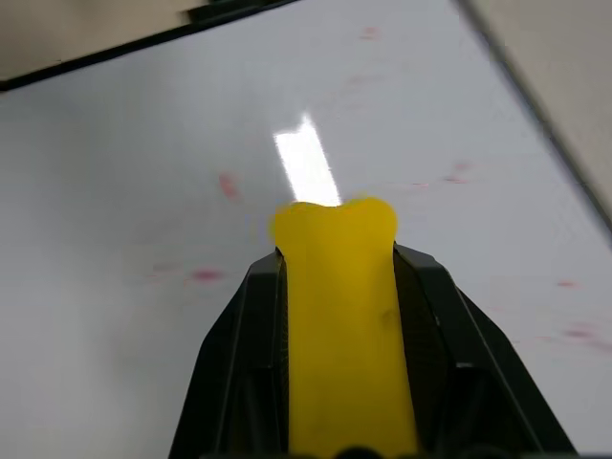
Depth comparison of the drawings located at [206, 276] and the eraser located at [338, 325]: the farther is the drawings.
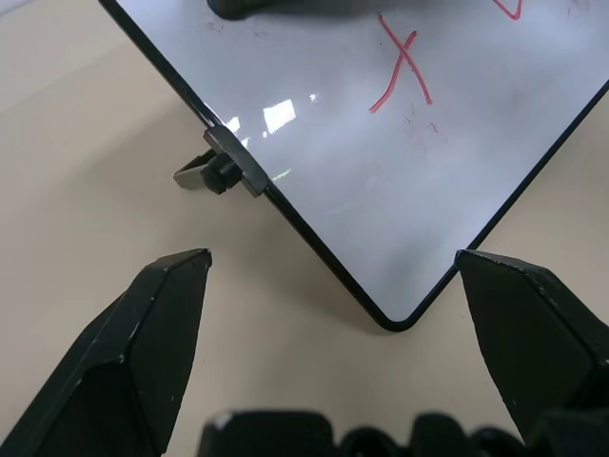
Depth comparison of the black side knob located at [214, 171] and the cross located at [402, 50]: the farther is the cross.
